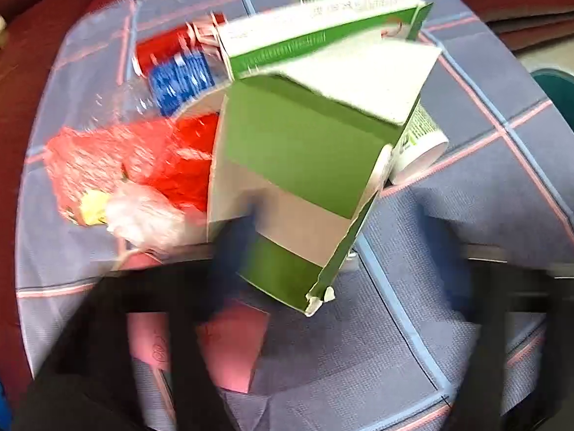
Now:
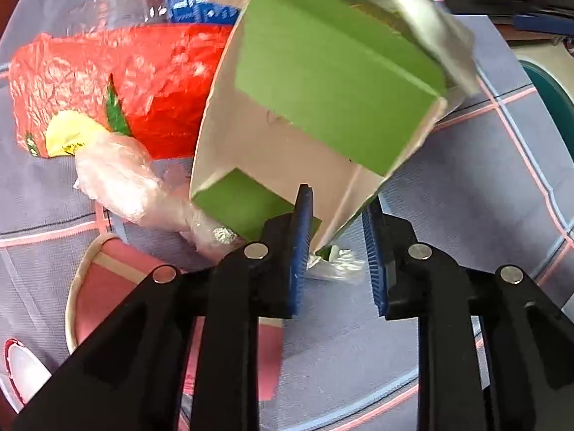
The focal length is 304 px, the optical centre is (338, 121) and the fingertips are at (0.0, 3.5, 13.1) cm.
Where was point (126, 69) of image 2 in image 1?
[132, 158]
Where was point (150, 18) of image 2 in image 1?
[146, 111]
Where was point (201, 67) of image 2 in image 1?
[185, 154]
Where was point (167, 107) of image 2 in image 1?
[171, 186]
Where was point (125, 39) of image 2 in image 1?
[127, 134]
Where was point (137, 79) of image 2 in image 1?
[142, 165]
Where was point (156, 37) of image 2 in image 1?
[148, 131]
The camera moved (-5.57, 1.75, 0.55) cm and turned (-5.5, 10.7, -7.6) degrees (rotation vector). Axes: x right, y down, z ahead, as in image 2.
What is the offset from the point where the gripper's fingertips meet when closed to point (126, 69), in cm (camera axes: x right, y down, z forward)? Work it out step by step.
Match in image 1: (132, 158)
Lens distortion: too large to triangulate
Depth by eye ≈ 12.8 cm
Right of the camera ≈ -11.0 cm
Down from the camera ≈ -2.7 cm
Offset = (right, down, depth) − fingertips = (-11.0, -2.7, 12.8) − (0.0, 3.5, 13.1) = (-11.0, -6.2, -0.3) cm
Between the fingers? no
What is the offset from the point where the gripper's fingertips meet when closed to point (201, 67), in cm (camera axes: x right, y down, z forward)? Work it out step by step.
Match in image 1: (185, 154)
Lens distortion: too large to triangulate
Depth by eye ≈ 14.1 cm
Right of the camera ≈ -6.9 cm
Down from the camera ≈ -2.7 cm
Offset = (right, down, depth) − fingertips = (-6.9, -2.7, 14.1) − (0.0, 3.5, 13.1) = (-6.9, -6.2, 1.0) cm
Between the fingers? no
